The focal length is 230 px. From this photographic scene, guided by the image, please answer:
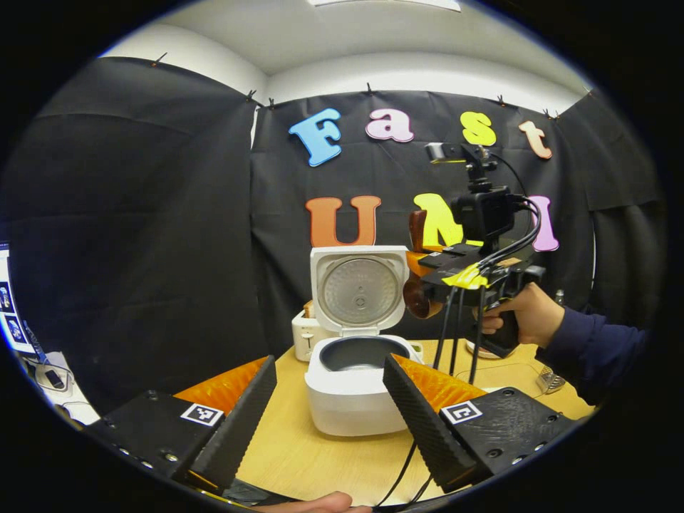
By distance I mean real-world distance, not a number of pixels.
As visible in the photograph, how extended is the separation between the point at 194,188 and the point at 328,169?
59.6 centimetres

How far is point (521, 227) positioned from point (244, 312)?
1.343 m

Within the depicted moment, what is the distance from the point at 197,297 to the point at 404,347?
74.2 centimetres

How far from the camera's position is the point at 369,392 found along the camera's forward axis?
0.859 feet

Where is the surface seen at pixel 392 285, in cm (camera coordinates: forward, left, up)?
(51.7, -11.7, -7.6)

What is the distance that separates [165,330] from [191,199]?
1.869 feet

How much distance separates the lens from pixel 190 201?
2.353ft

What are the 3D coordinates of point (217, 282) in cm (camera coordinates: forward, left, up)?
(81.4, 50.0, -11.8)

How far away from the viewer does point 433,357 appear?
0.644m

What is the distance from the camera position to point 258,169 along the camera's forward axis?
3.349ft

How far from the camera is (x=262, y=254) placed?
100.8 cm

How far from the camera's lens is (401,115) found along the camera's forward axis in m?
0.907

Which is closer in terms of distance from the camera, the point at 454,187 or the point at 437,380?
the point at 437,380

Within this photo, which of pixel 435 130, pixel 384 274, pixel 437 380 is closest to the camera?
pixel 437 380

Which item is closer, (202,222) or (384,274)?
(384,274)

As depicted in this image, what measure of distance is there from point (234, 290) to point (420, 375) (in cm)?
93.0

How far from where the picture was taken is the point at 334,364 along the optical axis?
472mm

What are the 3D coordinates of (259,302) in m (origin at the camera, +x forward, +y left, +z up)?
(1.014, 0.392, -0.249)

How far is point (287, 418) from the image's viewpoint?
363 mm

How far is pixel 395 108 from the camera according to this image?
90.9 centimetres

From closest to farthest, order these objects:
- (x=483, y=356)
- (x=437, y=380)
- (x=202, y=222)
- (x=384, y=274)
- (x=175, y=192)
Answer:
(x=437, y=380) → (x=384, y=274) → (x=483, y=356) → (x=175, y=192) → (x=202, y=222)

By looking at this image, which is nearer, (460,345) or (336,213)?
(460,345)

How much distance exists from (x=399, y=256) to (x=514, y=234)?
2.404 ft
